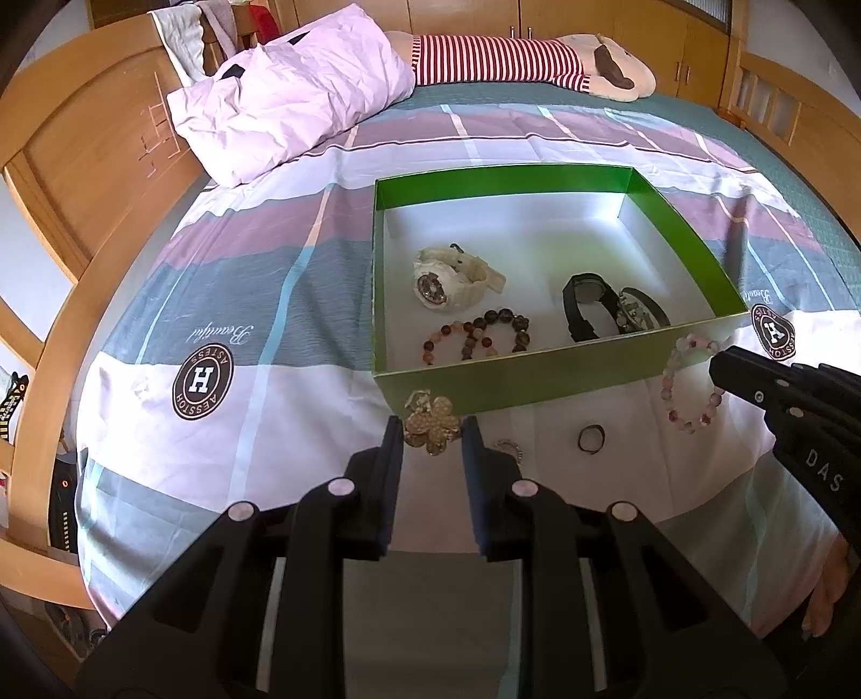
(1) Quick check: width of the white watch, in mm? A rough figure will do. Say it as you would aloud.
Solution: Seventy-two millimetres
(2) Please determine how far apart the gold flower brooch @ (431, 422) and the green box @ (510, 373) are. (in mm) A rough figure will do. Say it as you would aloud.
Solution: Sixty-nine millimetres
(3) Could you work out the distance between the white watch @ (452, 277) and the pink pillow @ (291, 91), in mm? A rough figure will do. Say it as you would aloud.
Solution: Five hundred thirty-four millimetres
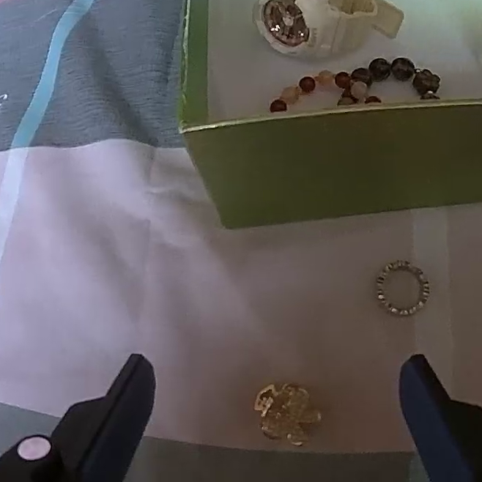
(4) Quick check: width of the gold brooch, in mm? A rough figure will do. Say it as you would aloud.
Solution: Twenty-five millimetres
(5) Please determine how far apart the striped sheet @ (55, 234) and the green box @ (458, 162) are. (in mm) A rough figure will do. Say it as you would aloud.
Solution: One hundred seventy-eight millimetres
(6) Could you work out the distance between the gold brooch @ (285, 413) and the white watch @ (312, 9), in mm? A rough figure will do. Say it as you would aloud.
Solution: One hundred seventy-four millimetres
